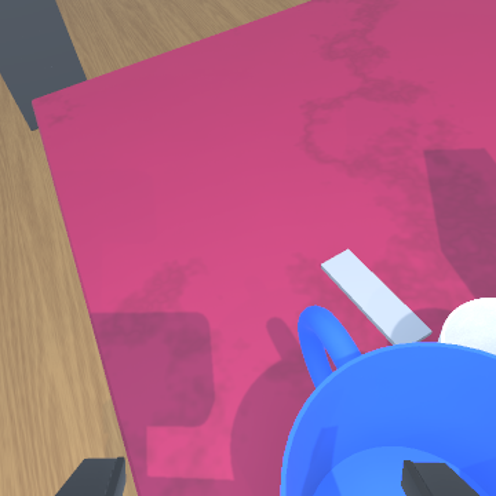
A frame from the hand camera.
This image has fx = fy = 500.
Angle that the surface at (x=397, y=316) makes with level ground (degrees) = 0
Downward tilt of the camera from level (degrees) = 51
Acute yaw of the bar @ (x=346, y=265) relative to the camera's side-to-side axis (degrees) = 59
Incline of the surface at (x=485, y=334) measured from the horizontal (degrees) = 89
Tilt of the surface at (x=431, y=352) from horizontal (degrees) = 87
